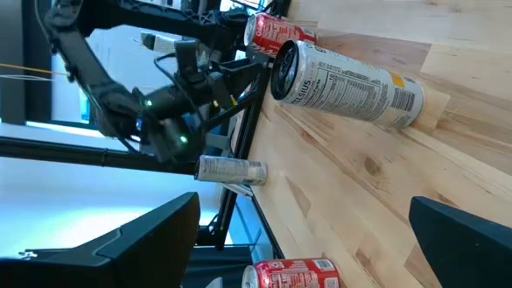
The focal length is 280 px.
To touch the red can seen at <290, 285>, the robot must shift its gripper 0.1 inches left, 8.4 inches down and 6.9 inches forward.
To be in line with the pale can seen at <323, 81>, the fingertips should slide 1.0 inches right.
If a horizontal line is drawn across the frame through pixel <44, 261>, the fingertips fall above it.
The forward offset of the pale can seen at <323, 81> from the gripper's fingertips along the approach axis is 6.3 inches.
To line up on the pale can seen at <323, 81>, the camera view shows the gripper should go up.
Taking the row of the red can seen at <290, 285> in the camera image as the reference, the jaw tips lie above it.
